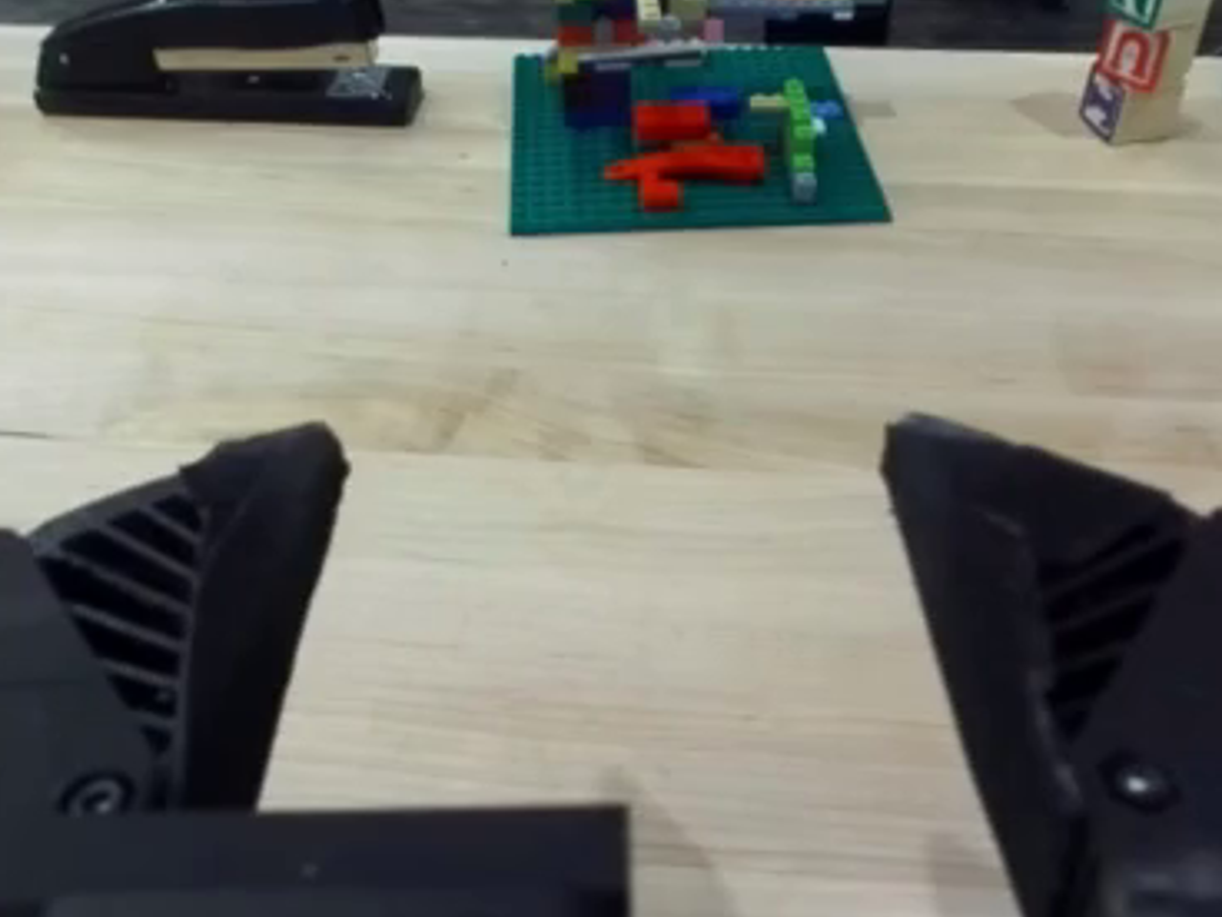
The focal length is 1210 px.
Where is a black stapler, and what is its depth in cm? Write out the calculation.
Position in the image: (227, 51)
Opposite edges: (41, 51), (376, 51)
Apparent size = 376 - 41 = 335 px
Real size ~ 16.1 cm
Depth = focal length * real size / apparent size = 1210 * 16.1 / 335 = 58.2 cm
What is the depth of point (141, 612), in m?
0.141
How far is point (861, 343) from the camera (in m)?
0.450
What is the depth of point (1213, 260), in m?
0.487
